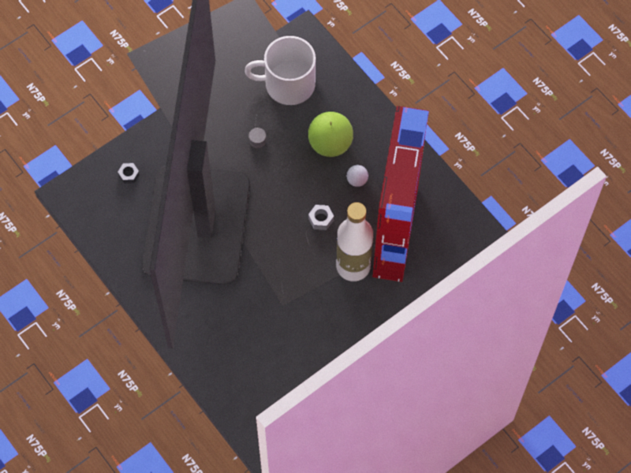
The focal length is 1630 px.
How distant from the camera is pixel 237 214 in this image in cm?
289.8

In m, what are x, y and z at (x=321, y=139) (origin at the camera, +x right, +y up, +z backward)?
(0.011, 0.173, -2.898)

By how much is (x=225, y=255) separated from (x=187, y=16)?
127.1 centimetres

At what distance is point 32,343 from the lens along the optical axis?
3.650 m

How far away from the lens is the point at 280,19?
3.988 metres

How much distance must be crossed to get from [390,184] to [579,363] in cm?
118.6

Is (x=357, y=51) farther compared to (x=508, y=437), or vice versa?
(x=357, y=51)

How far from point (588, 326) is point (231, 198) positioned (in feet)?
3.638

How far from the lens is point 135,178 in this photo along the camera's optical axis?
292.6 cm

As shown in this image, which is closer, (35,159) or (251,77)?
(251,77)

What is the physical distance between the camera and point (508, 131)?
12.684 feet

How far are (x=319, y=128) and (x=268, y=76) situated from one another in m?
0.140

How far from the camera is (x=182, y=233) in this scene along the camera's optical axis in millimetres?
2671

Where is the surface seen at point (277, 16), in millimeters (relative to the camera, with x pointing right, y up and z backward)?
(-94, 539, -3991)

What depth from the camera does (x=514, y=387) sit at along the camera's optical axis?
3289mm

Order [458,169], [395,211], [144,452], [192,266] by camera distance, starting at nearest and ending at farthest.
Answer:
1. [395,211]
2. [192,266]
3. [144,452]
4. [458,169]

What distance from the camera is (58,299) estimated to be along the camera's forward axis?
12.114 feet
